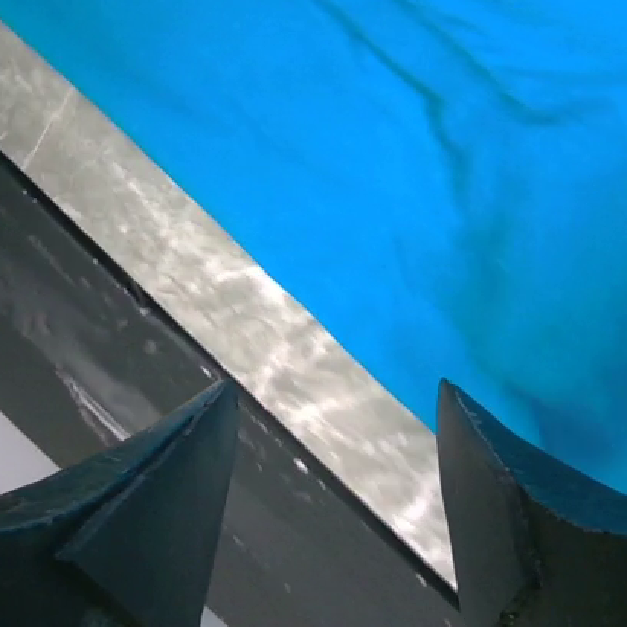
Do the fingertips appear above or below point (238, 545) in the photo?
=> above
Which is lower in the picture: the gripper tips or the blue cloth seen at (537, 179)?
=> the gripper tips
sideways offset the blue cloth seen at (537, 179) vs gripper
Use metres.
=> right: 0.068 m
